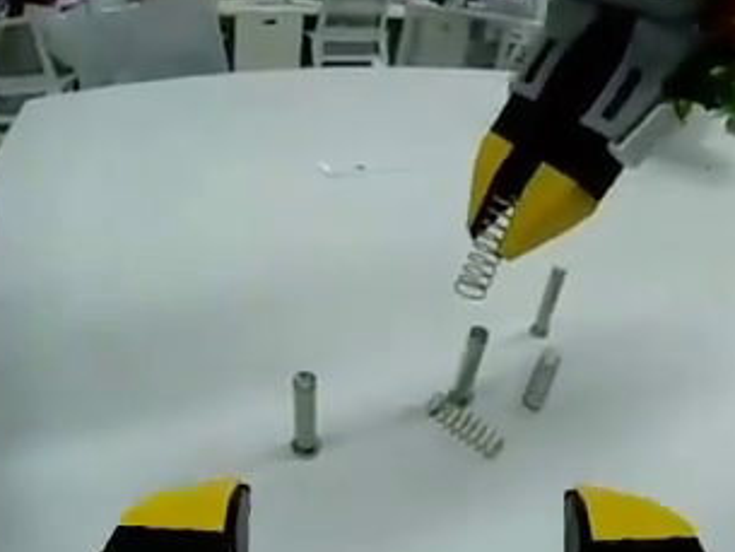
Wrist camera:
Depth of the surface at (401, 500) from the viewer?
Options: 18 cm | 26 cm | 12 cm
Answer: 26 cm
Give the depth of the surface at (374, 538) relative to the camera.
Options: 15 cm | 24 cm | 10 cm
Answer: 24 cm
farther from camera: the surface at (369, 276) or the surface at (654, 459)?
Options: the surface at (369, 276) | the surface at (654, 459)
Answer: the surface at (369, 276)
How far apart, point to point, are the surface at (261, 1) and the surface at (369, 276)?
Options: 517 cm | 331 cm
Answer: 331 cm
